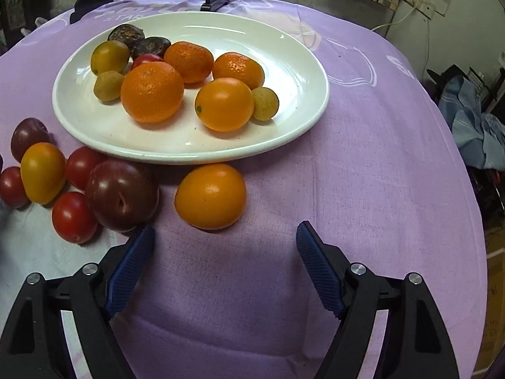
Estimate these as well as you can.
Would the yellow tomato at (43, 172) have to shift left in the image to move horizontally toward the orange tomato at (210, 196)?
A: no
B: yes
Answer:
A
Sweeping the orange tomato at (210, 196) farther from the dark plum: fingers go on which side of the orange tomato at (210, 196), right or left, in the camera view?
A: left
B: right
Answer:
A
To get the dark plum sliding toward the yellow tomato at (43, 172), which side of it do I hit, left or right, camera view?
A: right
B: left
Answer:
A
